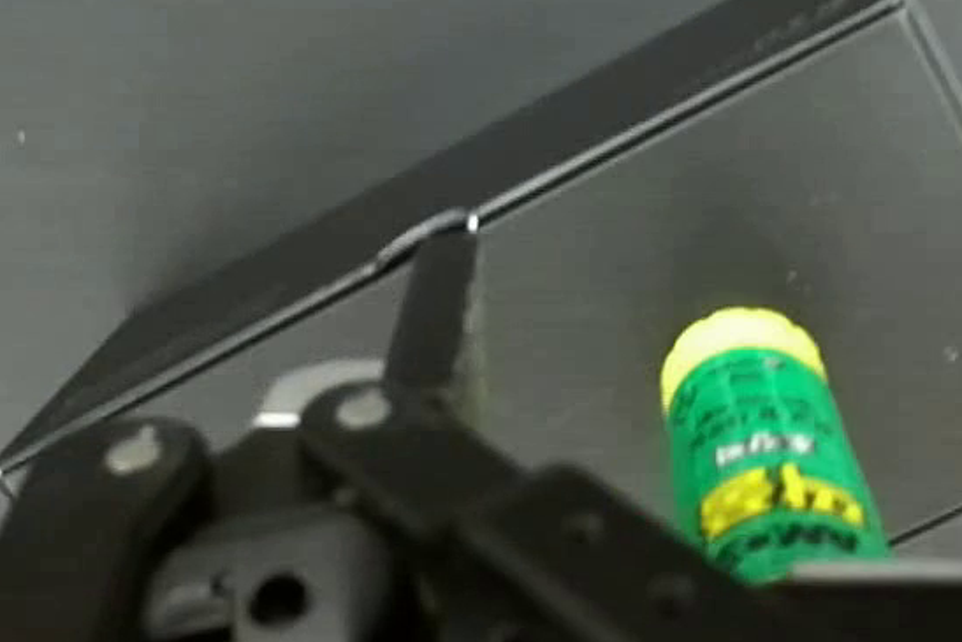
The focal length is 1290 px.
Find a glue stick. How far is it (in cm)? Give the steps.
Location: (767, 452)
Opposite edges: (670, 461), (843, 423)
Apparent span = √((843 − 670)² + (461 − 423)²) = 177 px
Physical span ≈ 3.0 cm
Distance = focal length × physical span ÷ apparent span = 1290 × 3.0 ÷ 177 = 21.9 cm
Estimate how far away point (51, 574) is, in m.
0.093
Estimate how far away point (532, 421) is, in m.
0.251
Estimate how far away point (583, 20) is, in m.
0.307
